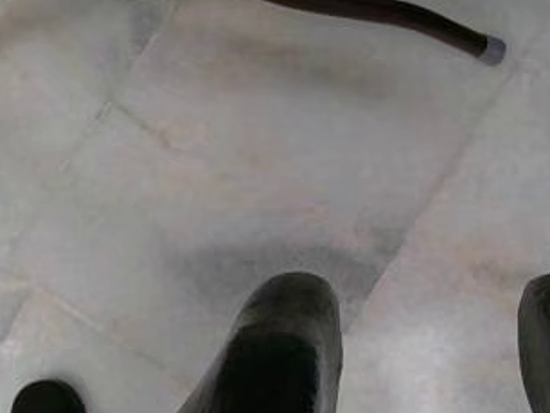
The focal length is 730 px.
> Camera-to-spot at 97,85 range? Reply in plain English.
I'd estimate 29.2 in.
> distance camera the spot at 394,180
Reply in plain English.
26.9 in or so.
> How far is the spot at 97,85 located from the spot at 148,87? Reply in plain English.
2.0 in or so.
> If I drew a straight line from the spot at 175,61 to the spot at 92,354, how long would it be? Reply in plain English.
Roughly 11.6 in in a straight line.
